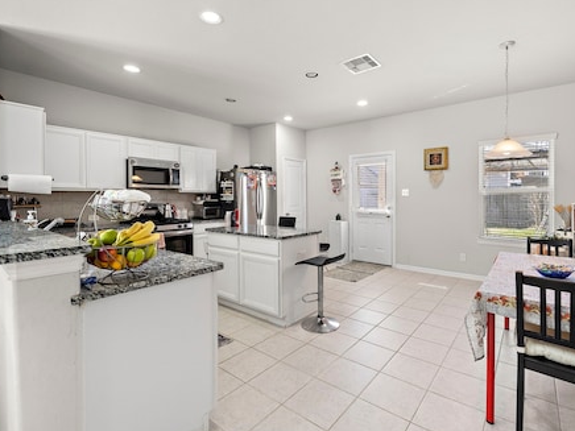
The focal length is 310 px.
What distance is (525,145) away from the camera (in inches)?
156

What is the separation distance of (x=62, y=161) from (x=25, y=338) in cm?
344

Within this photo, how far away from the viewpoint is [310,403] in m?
2.08

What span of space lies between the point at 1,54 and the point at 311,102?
11.5ft

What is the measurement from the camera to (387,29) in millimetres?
2498

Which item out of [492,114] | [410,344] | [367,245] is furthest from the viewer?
[367,245]

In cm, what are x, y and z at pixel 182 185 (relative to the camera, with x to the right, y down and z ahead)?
(-166, -53, 524)

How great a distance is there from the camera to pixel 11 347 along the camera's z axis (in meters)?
1.29

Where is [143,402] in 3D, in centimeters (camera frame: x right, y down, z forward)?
(-67, 89, 161)

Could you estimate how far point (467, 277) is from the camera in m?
4.57

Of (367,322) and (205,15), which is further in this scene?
(367,322)

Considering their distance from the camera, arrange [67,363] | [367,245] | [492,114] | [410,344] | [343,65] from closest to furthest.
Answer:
[67,363]
[410,344]
[343,65]
[492,114]
[367,245]

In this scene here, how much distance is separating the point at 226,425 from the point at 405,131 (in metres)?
4.85

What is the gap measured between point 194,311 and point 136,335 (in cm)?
29

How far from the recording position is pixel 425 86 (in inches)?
150

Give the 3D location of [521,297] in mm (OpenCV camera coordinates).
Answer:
(1258, 432, 1545)

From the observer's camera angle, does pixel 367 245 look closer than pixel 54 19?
No

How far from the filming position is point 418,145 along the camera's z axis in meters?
4.98

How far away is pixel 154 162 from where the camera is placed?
478 centimetres

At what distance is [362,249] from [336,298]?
6.94 ft

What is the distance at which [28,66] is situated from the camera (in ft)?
12.0

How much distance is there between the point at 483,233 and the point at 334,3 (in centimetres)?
391

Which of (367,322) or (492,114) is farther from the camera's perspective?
(492,114)
